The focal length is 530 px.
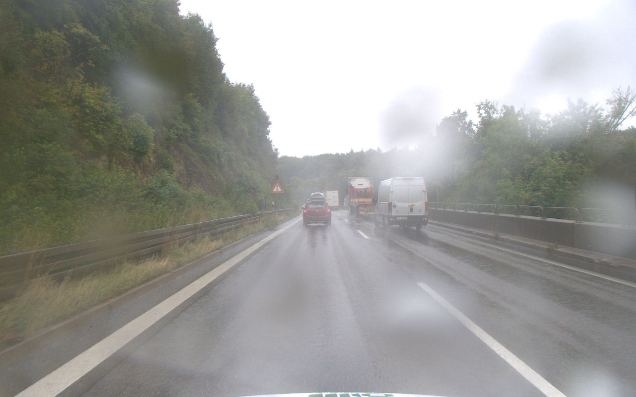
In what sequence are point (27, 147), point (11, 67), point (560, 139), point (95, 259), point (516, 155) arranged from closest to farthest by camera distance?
point (95, 259) → point (27, 147) → point (11, 67) → point (560, 139) → point (516, 155)

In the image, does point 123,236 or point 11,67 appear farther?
point 11,67

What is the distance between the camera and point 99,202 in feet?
55.8

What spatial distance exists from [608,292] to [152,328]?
7483 millimetres

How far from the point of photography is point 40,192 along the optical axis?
49.7 ft

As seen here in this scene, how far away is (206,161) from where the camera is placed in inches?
1750

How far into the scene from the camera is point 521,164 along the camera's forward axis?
109ft

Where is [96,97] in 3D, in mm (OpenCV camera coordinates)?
(-10147, -4179, 23989)

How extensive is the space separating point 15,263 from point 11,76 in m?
13.8

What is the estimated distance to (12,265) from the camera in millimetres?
6191

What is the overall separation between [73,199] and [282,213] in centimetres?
3425

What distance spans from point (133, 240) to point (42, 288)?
163 inches

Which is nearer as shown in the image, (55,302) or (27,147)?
(55,302)

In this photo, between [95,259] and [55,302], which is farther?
[95,259]

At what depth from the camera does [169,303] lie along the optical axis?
307 inches

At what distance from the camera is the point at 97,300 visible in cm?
701

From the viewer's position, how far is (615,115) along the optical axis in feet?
129

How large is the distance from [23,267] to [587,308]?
7.44 meters

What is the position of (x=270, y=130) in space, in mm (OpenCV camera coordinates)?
(-4796, -5609, 48834)

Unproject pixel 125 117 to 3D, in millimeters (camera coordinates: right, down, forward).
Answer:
(-10741, -4044, 29096)

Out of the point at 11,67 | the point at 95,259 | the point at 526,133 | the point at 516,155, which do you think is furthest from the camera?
the point at 516,155

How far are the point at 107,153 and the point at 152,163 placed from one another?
9.97m

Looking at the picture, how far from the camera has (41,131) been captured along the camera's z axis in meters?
17.4
